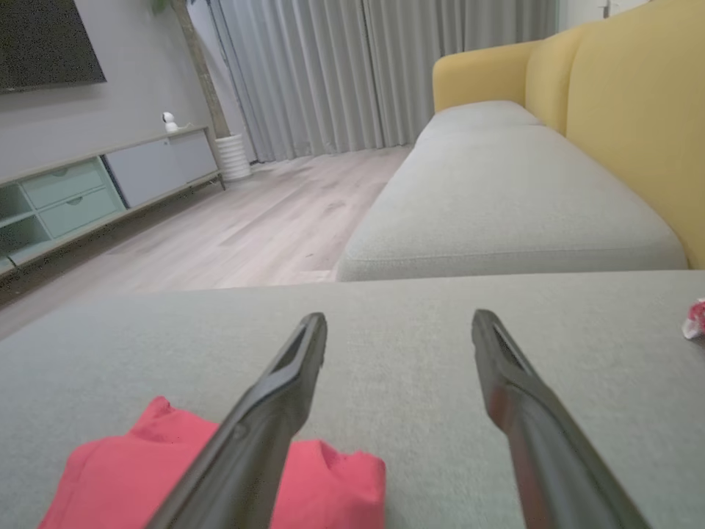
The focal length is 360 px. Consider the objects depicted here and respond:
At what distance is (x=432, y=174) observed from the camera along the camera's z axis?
2.903 feet

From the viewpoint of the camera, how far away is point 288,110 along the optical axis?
3.837 m

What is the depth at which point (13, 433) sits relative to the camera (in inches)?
12.62

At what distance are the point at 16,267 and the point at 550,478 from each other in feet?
7.716

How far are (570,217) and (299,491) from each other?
56.2 centimetres

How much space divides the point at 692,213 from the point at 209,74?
11.694ft

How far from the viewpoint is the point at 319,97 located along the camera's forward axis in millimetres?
3679

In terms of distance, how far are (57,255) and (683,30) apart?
2921 mm

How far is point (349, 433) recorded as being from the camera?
23.5 cm

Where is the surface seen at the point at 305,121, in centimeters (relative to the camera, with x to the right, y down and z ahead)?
(-46.2, -142.9, 383.1)

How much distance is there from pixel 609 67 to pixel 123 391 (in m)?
1.146

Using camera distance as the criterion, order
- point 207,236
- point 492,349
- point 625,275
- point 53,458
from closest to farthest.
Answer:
1. point 492,349
2. point 53,458
3. point 625,275
4. point 207,236

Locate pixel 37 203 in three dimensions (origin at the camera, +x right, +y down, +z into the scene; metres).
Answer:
(-1.488, -0.284, 1.868)

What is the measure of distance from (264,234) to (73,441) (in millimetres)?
1669

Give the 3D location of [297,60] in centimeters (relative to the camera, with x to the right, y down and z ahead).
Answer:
(-50.4, -189.7, 359.0)

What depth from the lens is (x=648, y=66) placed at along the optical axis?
0.642 metres

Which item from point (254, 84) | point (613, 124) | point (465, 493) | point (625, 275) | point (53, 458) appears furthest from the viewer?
point (254, 84)

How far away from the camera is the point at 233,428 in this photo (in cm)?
6.9

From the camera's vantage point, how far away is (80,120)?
7.654 ft

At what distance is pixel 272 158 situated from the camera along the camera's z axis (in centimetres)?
412.6

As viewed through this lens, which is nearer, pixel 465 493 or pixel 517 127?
pixel 465 493

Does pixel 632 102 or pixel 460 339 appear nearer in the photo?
pixel 460 339

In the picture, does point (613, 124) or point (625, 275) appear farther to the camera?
point (613, 124)
